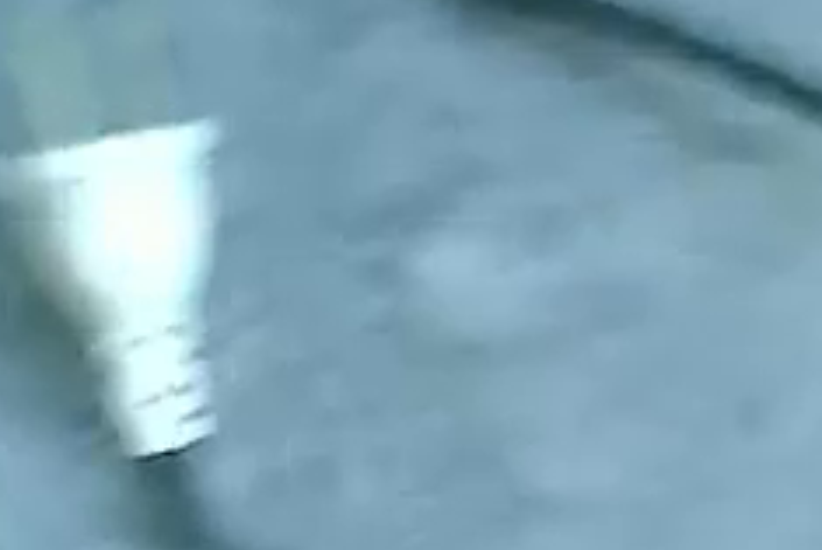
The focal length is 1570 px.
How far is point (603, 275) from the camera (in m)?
0.21
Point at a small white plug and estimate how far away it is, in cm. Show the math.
Pixel: (110, 215)
Opposite edges: (103, 137), (144, 453)
Apparent span = sqrt((144 - 103)^2 + (453 - 137)^2) = 319 px
True span ≈ 3.9 cm
Depth = focal length * true span / apparent span = 1570 * 3.9 / 319 = 19.2 cm
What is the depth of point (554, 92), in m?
0.20
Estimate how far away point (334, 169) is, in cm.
20.0
